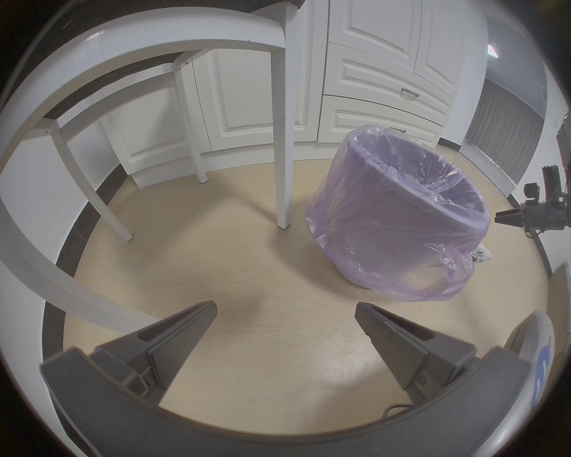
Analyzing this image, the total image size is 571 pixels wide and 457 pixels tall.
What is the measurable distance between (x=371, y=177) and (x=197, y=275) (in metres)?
0.358

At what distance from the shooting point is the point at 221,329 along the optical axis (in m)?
0.240

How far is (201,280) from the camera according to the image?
29.7 centimetres

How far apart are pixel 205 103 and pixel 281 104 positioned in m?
0.382

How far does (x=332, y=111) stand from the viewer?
1.528 feet

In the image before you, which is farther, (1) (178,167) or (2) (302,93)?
(1) (178,167)

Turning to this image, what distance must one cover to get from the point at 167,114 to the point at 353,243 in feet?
2.073

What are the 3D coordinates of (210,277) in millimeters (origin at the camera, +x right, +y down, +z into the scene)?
(-160, 102, 303)

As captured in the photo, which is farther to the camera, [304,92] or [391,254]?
[304,92]

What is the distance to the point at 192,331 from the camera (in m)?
0.065

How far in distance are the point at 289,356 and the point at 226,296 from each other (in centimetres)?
16.2

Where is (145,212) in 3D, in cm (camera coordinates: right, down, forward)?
(-49.5, -5.8, 42.8)

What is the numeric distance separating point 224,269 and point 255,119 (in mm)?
480

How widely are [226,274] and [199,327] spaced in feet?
0.825

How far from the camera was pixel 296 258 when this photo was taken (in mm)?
336

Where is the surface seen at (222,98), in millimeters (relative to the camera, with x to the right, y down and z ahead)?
(-195, -410, 371)

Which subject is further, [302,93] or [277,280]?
[302,93]

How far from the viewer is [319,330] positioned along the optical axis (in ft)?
0.797

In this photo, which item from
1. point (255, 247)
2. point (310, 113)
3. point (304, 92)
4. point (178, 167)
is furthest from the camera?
point (178, 167)

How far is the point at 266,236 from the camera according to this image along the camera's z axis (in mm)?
372

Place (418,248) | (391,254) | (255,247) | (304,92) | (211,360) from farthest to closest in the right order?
(304,92)
(255,247)
(211,360)
(391,254)
(418,248)

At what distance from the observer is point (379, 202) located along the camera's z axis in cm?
13.4

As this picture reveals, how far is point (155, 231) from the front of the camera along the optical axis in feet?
1.242
